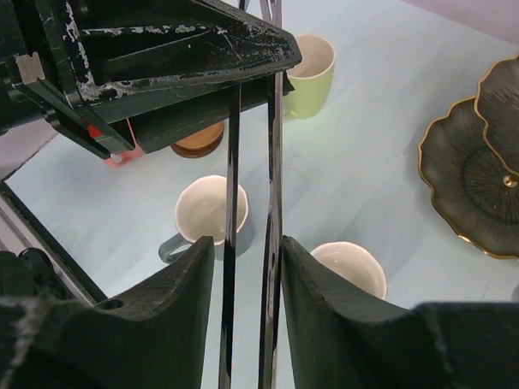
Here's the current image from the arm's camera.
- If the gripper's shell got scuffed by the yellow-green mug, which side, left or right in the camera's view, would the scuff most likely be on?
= right
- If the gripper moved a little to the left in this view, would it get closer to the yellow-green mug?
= no
